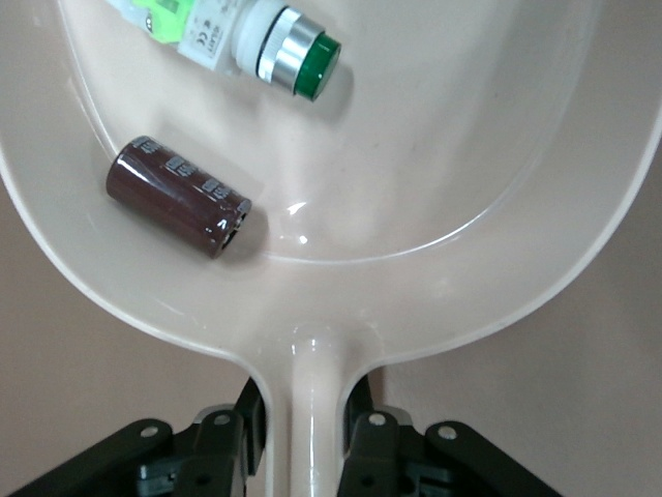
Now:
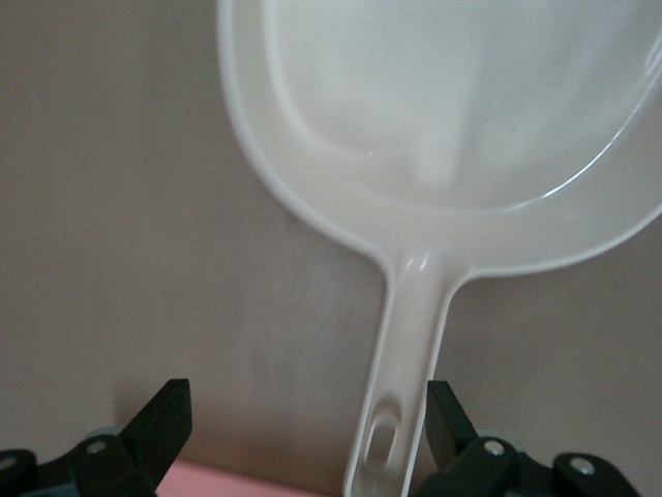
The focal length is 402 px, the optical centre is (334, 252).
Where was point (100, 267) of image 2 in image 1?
hidden
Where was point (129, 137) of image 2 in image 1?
[92, 324]
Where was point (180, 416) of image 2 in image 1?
on the gripper
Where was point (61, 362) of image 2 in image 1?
out of view
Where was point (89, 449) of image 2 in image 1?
on the gripper
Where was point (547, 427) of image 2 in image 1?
out of view
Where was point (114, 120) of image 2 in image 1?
[75, 308]
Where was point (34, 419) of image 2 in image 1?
out of view
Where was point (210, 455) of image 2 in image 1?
out of view
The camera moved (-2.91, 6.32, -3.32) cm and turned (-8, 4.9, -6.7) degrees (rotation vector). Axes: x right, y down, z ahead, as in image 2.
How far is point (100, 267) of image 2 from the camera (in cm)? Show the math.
Match in image 1: hidden, so can't triangulate
Depth by eye ≈ 27.7 cm
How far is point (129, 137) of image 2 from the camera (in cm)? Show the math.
Match in image 1: (92, 324)
Lens distortion: small
With the camera's turn undone = (92, 324) rotated by (8, -4.9, 6.7) degrees = (42, 238)
Parallax in y = 238 - 137 = 101 px
Pixels from centre = 238 - 252 = -14 px
Depth = (focal length · move down - pixels from centre · move ahead) / parallax = (402 · 6.32 - (-14) · (-3.32)) / 101 = (2540.64 - 46.48) / 101 = 2494.16 / 101 = 24.7 cm
